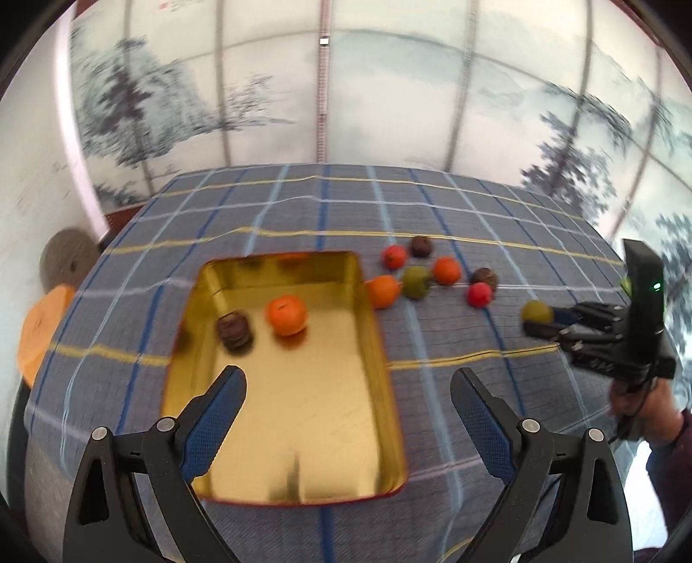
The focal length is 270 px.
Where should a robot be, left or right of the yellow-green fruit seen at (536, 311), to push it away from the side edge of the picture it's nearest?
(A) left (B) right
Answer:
(B) right
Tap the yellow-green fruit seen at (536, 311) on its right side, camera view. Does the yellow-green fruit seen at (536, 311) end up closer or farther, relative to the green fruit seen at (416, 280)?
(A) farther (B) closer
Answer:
(B) closer
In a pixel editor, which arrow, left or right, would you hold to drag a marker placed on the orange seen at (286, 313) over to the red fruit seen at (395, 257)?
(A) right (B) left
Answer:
(A) right
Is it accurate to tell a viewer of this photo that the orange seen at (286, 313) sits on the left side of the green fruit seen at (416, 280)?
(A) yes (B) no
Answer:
(A) yes
